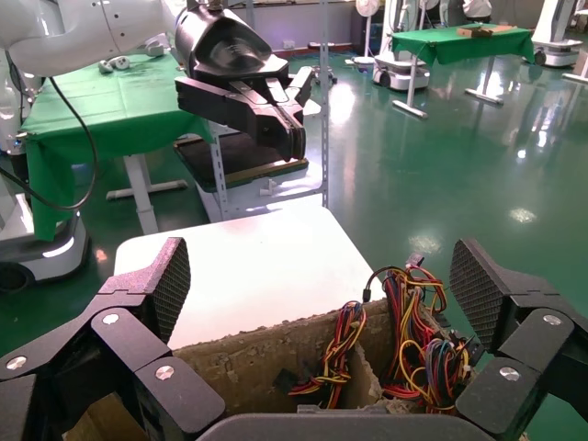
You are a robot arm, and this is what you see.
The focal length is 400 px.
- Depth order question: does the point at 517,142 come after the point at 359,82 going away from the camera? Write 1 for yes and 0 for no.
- 0
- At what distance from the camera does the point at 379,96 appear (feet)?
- 12.9 feet
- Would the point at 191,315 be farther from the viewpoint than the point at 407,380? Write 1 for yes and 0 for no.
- 1
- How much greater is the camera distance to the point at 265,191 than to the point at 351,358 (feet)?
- 4.3 feet
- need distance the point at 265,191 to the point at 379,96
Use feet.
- 8.6 feet
